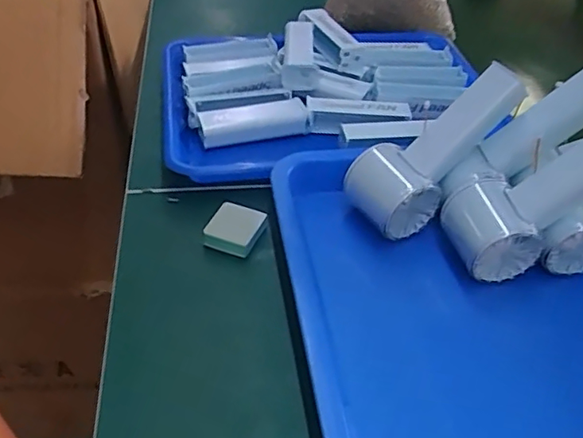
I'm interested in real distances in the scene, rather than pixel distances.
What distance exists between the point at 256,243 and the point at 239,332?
7.7 cm

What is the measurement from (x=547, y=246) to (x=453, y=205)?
0.072 m

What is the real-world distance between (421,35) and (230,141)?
0.980ft

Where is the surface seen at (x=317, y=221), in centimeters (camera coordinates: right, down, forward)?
(2.2, 0.2, 47.1)

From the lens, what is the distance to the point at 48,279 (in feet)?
2.582

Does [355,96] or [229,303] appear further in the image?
[355,96]

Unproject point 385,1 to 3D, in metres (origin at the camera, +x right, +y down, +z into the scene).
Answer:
(0.116, -0.268, 0.695)

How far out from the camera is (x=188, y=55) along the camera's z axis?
0.608 meters

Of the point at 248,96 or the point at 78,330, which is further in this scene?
the point at 78,330

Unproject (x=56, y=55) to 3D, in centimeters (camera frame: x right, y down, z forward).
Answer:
(-22.1, -15.4, 53.0)

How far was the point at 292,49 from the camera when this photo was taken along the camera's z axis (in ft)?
2.104

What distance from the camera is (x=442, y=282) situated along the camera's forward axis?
42.9 centimetres

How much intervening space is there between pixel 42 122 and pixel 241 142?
0.190 metres

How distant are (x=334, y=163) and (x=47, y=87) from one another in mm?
285

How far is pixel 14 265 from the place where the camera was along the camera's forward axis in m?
0.779

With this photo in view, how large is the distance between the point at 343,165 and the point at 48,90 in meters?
0.291

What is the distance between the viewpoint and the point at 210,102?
1.756 ft

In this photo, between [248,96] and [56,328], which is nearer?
[248,96]

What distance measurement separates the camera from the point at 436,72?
1.979 feet

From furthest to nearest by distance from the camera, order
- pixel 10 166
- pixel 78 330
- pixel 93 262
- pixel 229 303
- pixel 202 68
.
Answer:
1. pixel 78 330
2. pixel 93 262
3. pixel 202 68
4. pixel 10 166
5. pixel 229 303

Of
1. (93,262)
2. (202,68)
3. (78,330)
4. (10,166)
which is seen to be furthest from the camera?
(78,330)

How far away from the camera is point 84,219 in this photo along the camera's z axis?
0.717 meters

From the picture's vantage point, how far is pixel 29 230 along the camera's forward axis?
29.21 inches
